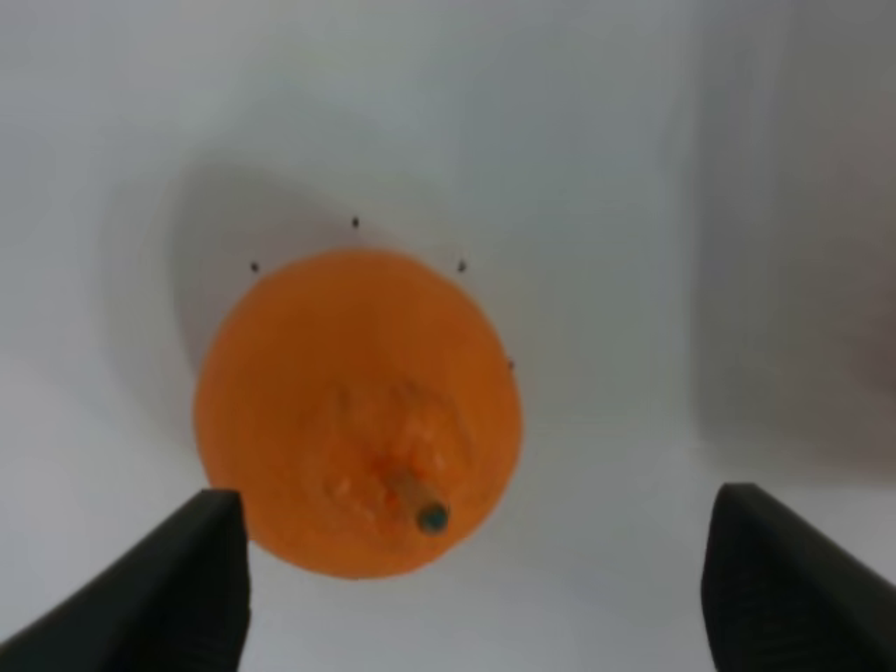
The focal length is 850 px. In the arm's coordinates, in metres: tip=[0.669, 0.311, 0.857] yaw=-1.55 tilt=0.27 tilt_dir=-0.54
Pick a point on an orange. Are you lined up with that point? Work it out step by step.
Orange: pixel (359, 413)
Going straight down, the gripper lands at: (432, 440)
Gap right in the image ≈ -0.015 m
Gap up in the image ≈ 0.006 m
Image right, in the arm's axes = (cos(yaw), sin(yaw)) = (cos(-1.55), sin(-1.55)) = (0.021, -1.000)
Image up, in the arm's axes = (-sin(yaw), cos(yaw)) = (1.000, 0.021)
Move = gap right · image right + gap up · image up = -0.015 · (0.021, -1.000) + 0.006 · (1.000, 0.021) = (0.006, 0.015) m
Target = tip + move = (0.669, 0.311) + (0.006, 0.015) = (0.675, 0.326) m
Distance to move = √(0.006² + 0.015²) = 0.016 m
Lined up (within 0.02 m)? 0.016 < 0.02, so yes
